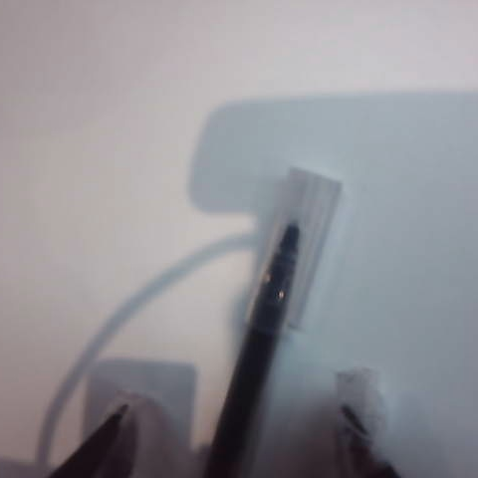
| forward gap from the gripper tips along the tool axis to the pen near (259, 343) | 0.014 m |
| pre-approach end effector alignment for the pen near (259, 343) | Right by 0.004 m, then up by 0.007 m |
